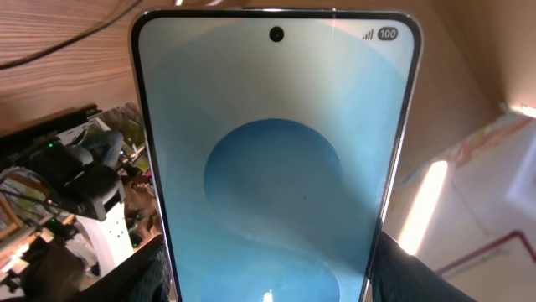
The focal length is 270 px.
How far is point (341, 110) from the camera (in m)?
0.072
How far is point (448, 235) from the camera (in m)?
2.036
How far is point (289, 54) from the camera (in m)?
0.067
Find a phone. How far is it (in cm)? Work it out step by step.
Location: (274, 85)
Edges: (150, 155), (398, 155)
Size in the image = 398 - 150 = 248 px
True size: about 7.0 cm
Depth = focal length * true size / size in the image = 270 * 7.0 / 248 = 7.6 cm
